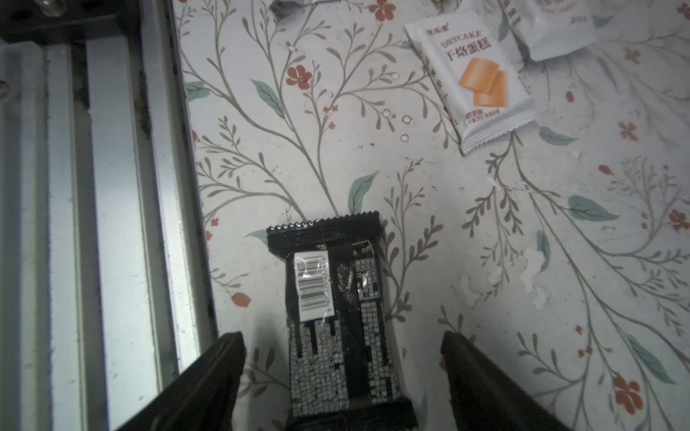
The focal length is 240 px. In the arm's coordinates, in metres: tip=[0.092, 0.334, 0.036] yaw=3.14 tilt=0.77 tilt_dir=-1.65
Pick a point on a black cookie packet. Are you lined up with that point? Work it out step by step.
Black cookie packet: pixel (336, 317)
Going straight down, the gripper lands at: (341, 343)
Error right in the image ≈ -0.003 m
Error up in the image ≈ 0.010 m
Image right, in the arm's axes = (cos(yaw), sin(yaw)) = (cos(3.14), sin(3.14)) = (-1.000, 0.002)
Image up, in the arm's axes = (-sin(yaw), cos(yaw)) = (-0.002, -1.000)
Move = error right × image right + error up × image up = -0.003 × (-1.000, 0.002) + 0.010 × (-0.002, -1.000) = (0.003, -0.010) m
New position = tip + move = (0.092, 0.334) + (0.003, -0.010) = (0.095, 0.324) m
Distance to move = √(0.003² + (-0.010)²) = 0.010 m
Lined up (within 0.02 m)? 0.010 < 0.02, so yes
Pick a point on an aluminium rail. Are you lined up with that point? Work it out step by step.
Aluminium rail: pixel (112, 186)
Going straight down, the gripper lands at: (341, 343)
Error right in the image ≈ -0.119 m
Error up in the image ≈ 0.068 m
Image right, in the arm's axes = (cos(yaw), sin(yaw)) = (cos(3.14), sin(3.14)) = (-1.000, 0.002)
Image up, in the arm's axes = (-sin(yaw), cos(yaw)) = (-0.002, -1.000)
Move = error right × image right + error up × image up = -0.119 × (-1.000, 0.002) + 0.068 × (-0.002, -1.000) = (0.119, -0.068) m
New position = tip + move = (0.092, 0.334) + (0.119, -0.068) = (0.211, 0.266) m
Distance to move = √(0.119² + (-0.068)²) = 0.137 m
Lined up (within 0.02 m)? 0.137 ≥ 0.02, so no
